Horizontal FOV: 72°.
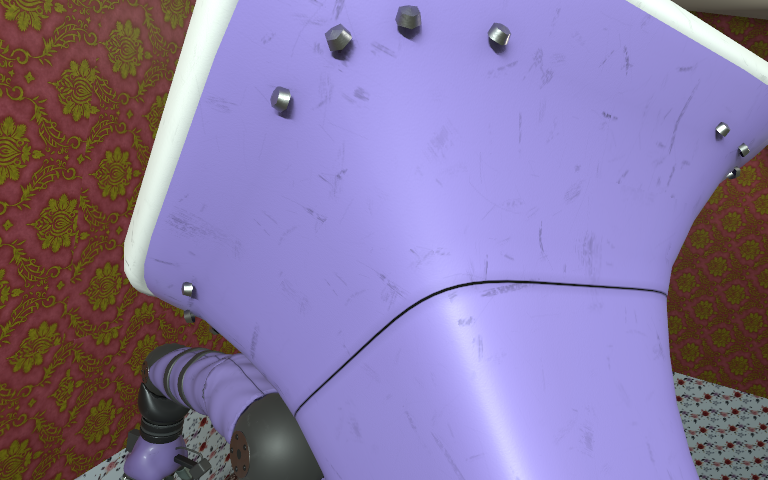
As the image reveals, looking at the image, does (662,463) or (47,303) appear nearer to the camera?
(662,463)

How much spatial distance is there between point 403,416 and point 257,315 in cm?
8.3

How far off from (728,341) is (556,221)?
310.6cm

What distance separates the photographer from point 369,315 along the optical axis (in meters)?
0.203

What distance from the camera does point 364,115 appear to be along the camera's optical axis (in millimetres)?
168

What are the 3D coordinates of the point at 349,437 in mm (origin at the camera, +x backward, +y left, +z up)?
(-231, 15, -87)

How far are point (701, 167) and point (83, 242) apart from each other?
3.414 ft

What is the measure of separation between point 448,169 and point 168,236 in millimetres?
125

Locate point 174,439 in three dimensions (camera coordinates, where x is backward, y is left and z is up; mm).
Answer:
(-773, 308, -294)

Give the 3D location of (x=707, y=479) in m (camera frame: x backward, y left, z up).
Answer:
(-2.824, -1.740, -1.288)

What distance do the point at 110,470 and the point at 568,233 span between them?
1.365m

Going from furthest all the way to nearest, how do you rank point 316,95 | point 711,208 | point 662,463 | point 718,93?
point 711,208, point 718,93, point 662,463, point 316,95

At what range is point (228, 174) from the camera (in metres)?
0.196

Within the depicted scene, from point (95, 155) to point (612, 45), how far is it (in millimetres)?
1003

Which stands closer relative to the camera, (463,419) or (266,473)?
(463,419)

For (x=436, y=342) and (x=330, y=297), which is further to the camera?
(x=330, y=297)

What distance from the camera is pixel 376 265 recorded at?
0.192 m

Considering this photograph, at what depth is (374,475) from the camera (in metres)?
0.222

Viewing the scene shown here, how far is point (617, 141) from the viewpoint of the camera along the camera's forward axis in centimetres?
21.9

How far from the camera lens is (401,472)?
0.209 metres

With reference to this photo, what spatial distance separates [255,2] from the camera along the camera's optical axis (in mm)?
149

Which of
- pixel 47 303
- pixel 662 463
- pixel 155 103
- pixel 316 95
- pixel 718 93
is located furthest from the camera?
pixel 155 103

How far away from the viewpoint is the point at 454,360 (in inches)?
7.26
